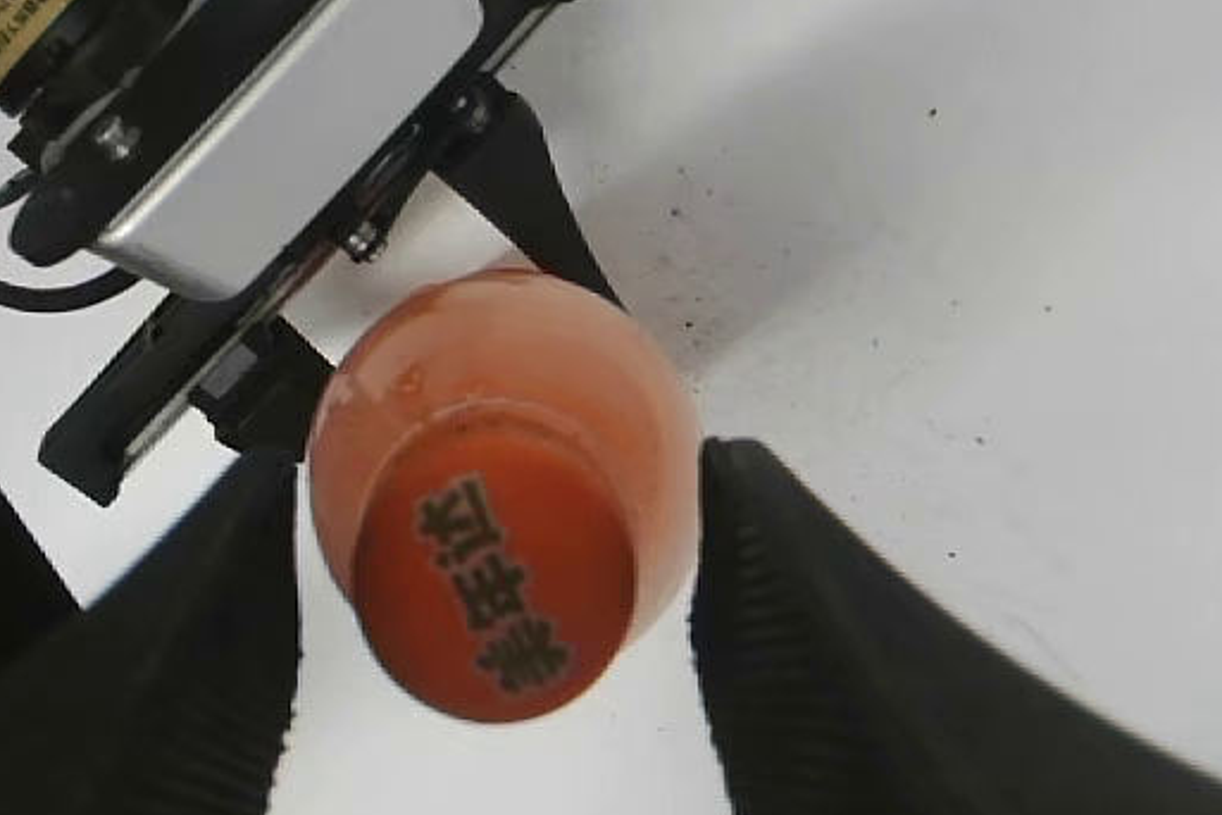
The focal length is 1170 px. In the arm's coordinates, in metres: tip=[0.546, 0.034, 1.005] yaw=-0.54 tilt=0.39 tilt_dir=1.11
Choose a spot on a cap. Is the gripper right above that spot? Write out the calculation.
Cap: at (494, 573)
Spot straight below the gripper: (498, 538)
Gap right in the picture ≈ -0.001 m
Gap up in the picture ≈ -0.003 m
Picture right, in the arm's axes = (cos(yaw), sin(yaw)) = (cos(-0.54), sin(-0.54)) = (0.858, -0.514)
Picture up, in the arm's axes = (-sin(yaw), cos(yaw)) = (0.514, 0.858)
Move = gap right * picture right + gap up * picture up = -0.001 * (0.858, -0.514) + (-0.003) * (0.514, 0.858) = (-0.002, -0.002) m
New position = tip + move = (0.546, 0.034) + (-0.002, -0.002) = (0.544, 0.032) m
Length of the move = sqrt((-0.002)^2 + (-0.002)^2) = 0.003 m
Lined up (within 0.02 m)? 0.003 < 0.02, so yes
